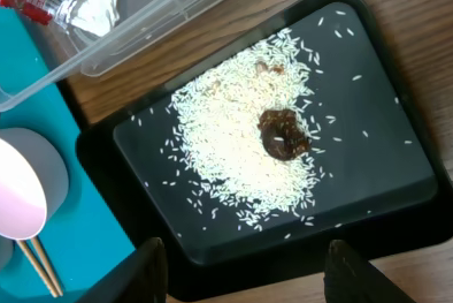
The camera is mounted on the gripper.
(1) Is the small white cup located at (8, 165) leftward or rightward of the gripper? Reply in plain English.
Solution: Looks like left.
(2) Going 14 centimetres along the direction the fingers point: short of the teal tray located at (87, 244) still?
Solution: Yes
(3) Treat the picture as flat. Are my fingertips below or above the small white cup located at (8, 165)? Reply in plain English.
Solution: In the picture, the fingertips are below the small white cup located at (8, 165).
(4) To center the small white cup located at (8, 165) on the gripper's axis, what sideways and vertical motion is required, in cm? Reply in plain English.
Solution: Go 24.8 centimetres left and 13.0 centimetres down.
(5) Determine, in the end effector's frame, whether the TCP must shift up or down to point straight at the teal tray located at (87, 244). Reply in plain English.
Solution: It's down.
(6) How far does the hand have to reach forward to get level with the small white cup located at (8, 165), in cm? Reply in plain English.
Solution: Around 26.1 centimetres forward.
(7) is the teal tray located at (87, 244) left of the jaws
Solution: Yes
